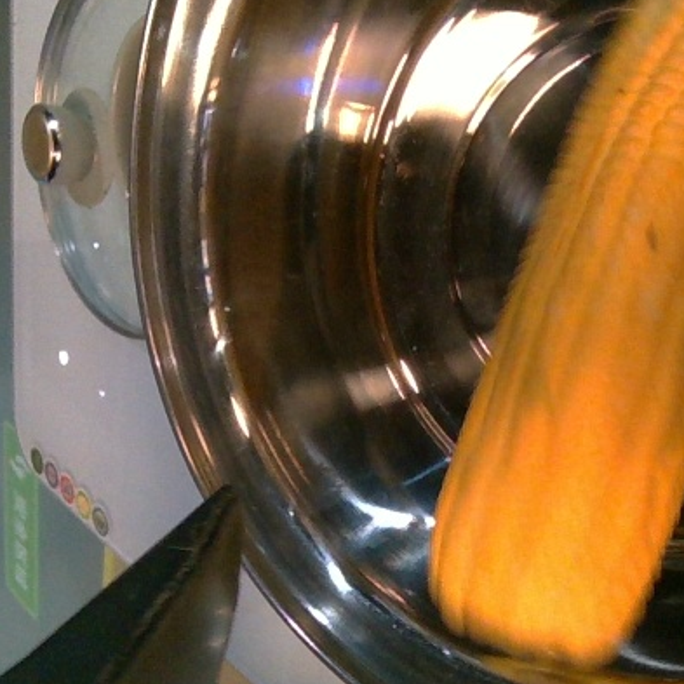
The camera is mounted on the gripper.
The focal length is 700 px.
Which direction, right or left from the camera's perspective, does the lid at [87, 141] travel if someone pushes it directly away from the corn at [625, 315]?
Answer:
Left.
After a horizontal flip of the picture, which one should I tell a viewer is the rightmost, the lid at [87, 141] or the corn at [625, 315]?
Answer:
The lid.
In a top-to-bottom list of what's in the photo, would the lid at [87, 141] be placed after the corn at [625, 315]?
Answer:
No.
